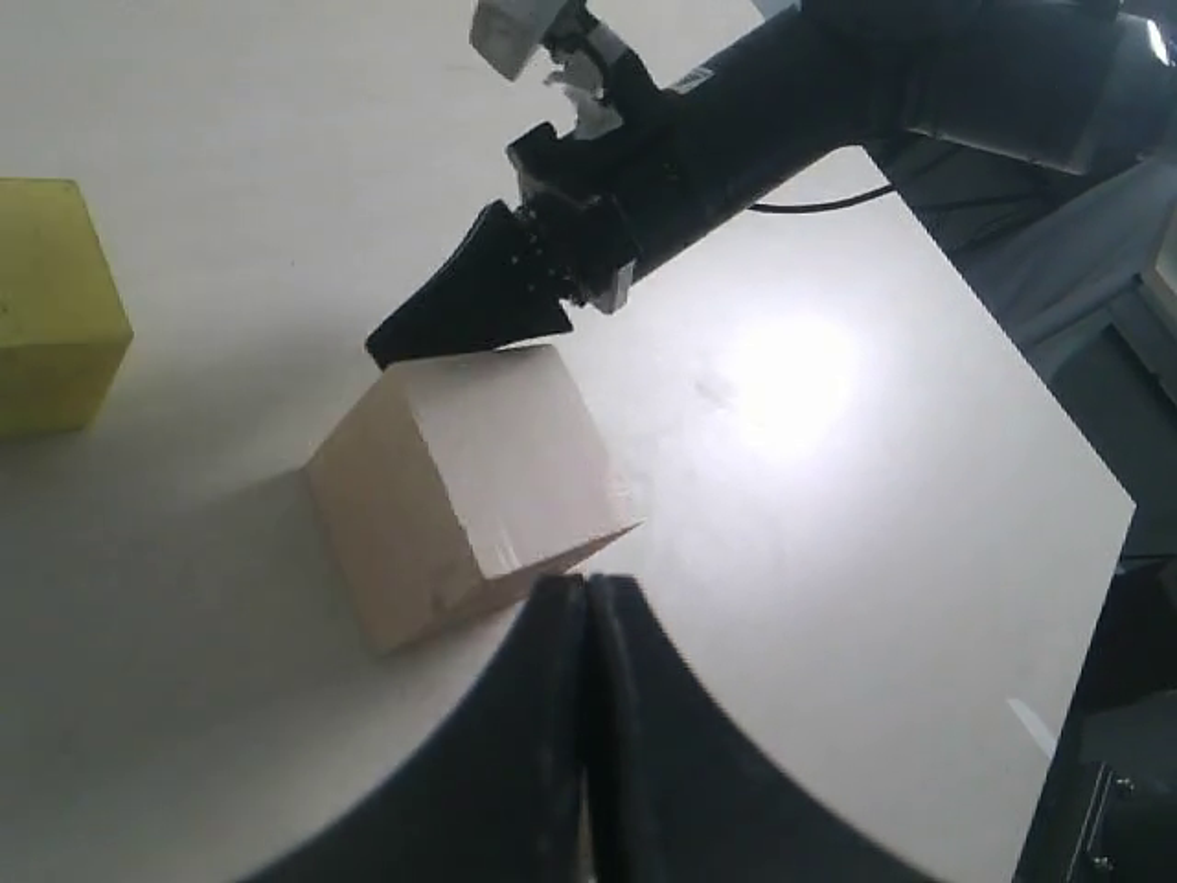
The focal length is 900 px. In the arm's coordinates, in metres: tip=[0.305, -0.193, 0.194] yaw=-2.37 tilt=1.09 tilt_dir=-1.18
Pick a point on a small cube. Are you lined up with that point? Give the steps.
Small cube: pixel (464, 486)
Going straight down, the gripper lands at: (157, 859)
Offset right in the picture ≈ 0.047 m
Offset up in the picture ≈ 0.102 m
Picture right, in the arm's axes = (cos(yaw), sin(yaw)) = (cos(-2.37), sin(-2.37)) = (-0.717, -0.697)
Picture up, in the arm's axes = (-sin(yaw), cos(yaw)) = (0.697, -0.717)
Move = offset right * picture right + offset up * picture up = 0.047 * (-0.717, -0.697) + 0.102 * (0.697, -0.717) = (0.037, -0.106) m
Target = tip + move = (0.305, -0.193) + (0.037, -0.106) = (0.342, -0.299) m
Length of the move = sqrt(0.037^2 + (-0.106)^2) = 0.112 m
Lined up (within 0.02 m)? 0.112 >= 0.02, so no
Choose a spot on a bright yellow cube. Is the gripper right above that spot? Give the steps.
Bright yellow cube: pixel (63, 317)
Going straight down, the gripper lands at: (157, 859)
Offset right in the picture ≈ -0.075 m
Offset up in the picture ≈ 0.132 m
Picture right, in the arm's axes = (cos(yaw), sin(yaw)) = (cos(-2.37), sin(-2.37)) = (-0.717, -0.697)
Picture up, in the arm's axes = (-sin(yaw), cos(yaw)) = (0.697, -0.717)
Move = offset right * picture right + offset up * picture up = -0.075 * (-0.717, -0.697) + 0.132 * (0.697, -0.717) = (0.146, -0.042) m
Target = tip + move = (0.305, -0.193) + (0.146, -0.042) = (0.451, -0.235) m
Length of the move = sqrt(0.146^2 + (-0.042)^2) = 0.152 m
Lined up (within 0.02 m)? 0.152 >= 0.02, so no
